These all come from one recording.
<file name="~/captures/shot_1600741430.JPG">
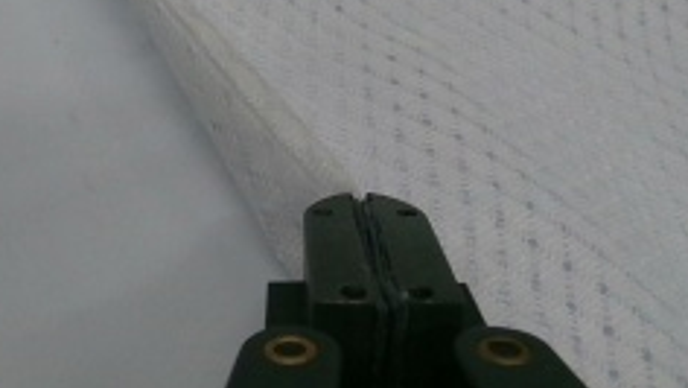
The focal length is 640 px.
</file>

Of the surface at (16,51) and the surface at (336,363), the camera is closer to the surface at (336,363).
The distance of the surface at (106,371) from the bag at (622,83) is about 5 inches.
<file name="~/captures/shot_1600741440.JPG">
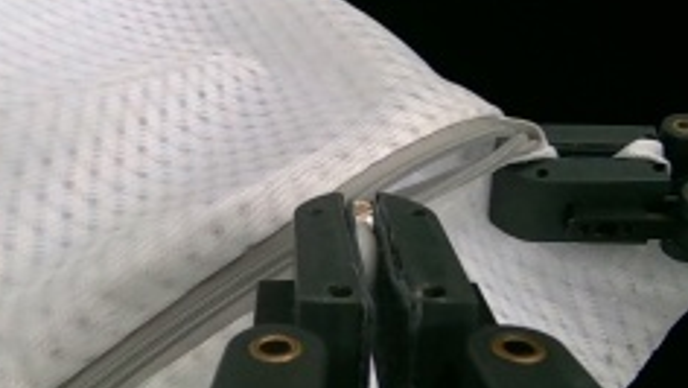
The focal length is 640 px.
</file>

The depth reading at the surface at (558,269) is 7 inches.
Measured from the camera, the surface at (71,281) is 4 inches away.
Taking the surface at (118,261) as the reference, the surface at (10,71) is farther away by 2 inches.
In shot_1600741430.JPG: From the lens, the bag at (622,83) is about 6 inches away.
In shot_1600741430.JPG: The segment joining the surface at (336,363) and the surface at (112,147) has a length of 3 inches.
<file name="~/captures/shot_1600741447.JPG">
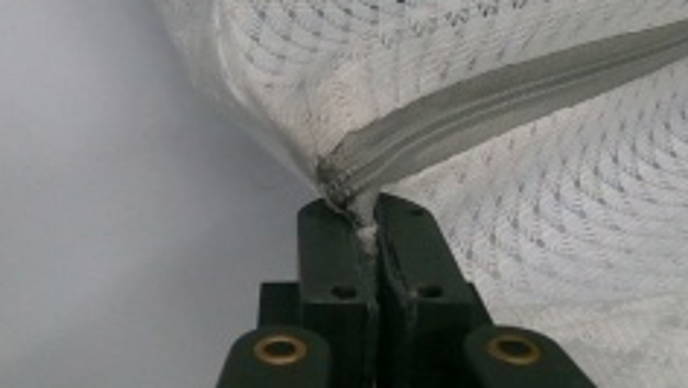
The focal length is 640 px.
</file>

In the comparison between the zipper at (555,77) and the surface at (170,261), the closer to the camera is the surface at (170,261).
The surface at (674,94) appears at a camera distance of 7 inches.
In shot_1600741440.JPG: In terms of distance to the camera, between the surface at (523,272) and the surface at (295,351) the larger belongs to the surface at (523,272).
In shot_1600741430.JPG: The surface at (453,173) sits 5 inches from the camera.
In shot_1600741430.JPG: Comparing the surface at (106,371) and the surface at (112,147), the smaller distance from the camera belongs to the surface at (106,371).
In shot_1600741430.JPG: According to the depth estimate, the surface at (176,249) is 5 inches from the camera.
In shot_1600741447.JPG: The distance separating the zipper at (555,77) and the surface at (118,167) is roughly 4 inches.
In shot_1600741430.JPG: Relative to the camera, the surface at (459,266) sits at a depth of 4 inches.
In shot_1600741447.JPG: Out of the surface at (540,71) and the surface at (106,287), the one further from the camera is the surface at (540,71).
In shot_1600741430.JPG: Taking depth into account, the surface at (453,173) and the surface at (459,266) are 1 inch apart.
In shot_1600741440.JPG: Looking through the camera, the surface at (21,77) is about 7 inches away.
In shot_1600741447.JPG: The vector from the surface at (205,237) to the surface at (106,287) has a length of 1 inch.
